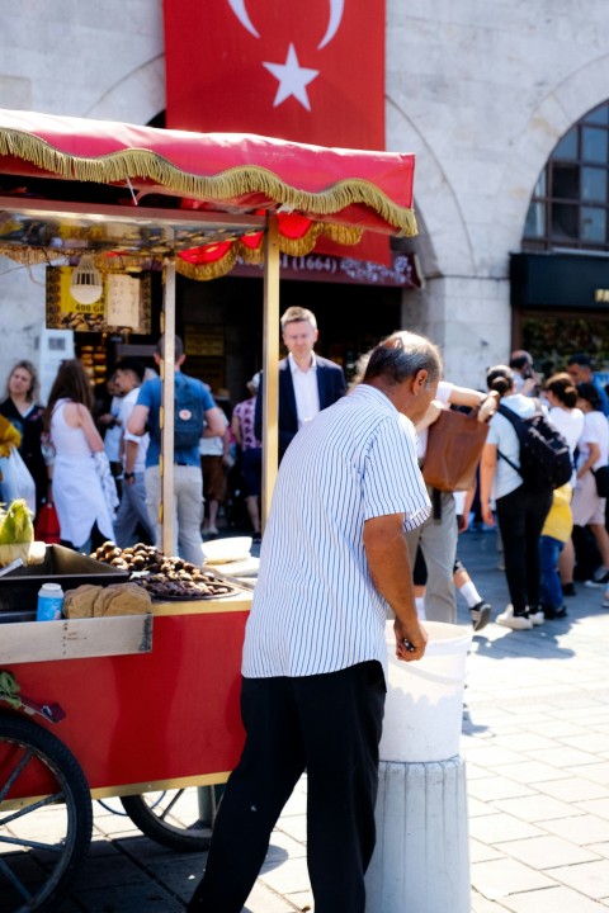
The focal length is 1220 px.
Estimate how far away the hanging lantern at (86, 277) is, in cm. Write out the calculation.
Edge pixels: (86, 254), (86, 306)
Actual span ~ 23.2 cm
Span in the image = 306 - 254 = 52 px
Distance = focal length * actual span / span in the image = 1220 * 23.2 / 52 = 544.3 cm
